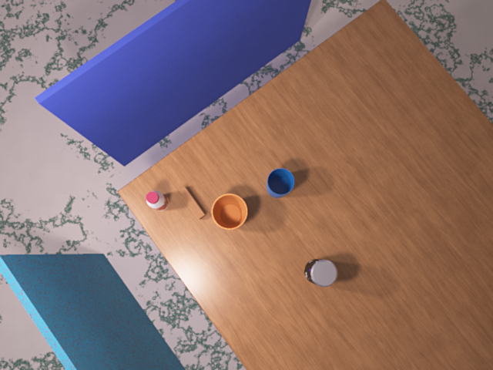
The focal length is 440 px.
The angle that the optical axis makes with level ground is 81°.
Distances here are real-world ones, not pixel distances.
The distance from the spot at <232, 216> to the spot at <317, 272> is 284 mm.
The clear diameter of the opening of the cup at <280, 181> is 68 mm.
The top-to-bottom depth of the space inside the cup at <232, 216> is 96 mm.
